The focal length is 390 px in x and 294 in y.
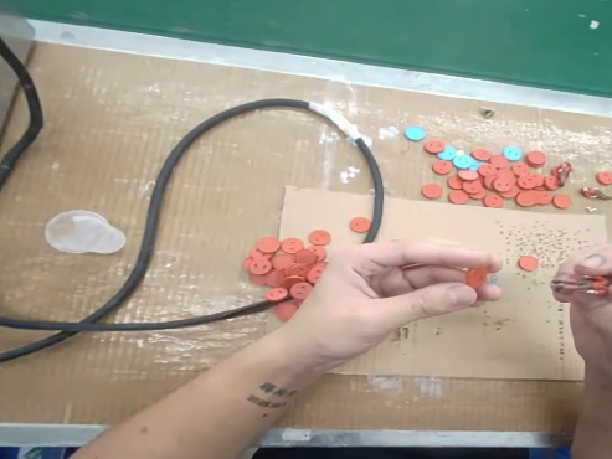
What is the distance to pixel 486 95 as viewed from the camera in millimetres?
366

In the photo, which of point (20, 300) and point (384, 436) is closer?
point (384, 436)

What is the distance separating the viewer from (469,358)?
279mm

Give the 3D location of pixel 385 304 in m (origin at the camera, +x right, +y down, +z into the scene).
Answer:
(0.039, 0.049, 0.184)

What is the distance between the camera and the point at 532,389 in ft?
0.881

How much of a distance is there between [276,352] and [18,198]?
0.865ft

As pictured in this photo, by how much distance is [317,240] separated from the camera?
0.318m

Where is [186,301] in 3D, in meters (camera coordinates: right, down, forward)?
(-0.090, 0.075, 0.314)

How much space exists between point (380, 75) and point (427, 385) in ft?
1.198

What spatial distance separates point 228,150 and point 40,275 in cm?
18.8

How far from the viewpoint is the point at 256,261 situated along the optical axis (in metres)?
0.315

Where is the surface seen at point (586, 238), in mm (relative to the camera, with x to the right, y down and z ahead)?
(250, 8, 311)

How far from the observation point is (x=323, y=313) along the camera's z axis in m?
0.199

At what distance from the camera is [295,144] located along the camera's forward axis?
35.4 centimetres

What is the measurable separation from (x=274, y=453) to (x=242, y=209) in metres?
0.321

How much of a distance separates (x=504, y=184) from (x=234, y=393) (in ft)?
0.989

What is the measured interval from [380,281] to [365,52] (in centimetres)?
30.7

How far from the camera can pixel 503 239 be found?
311mm

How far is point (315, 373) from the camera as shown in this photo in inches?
8.85
